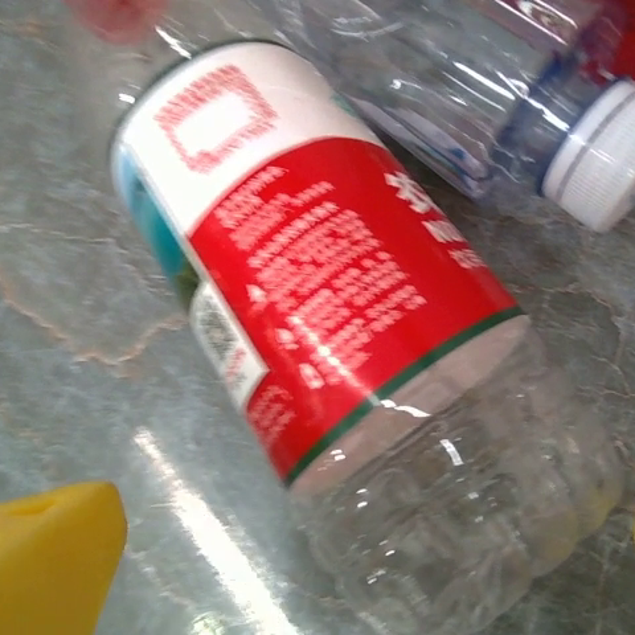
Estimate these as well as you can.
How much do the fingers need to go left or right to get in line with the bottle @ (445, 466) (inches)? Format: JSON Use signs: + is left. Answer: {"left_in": -0.4}
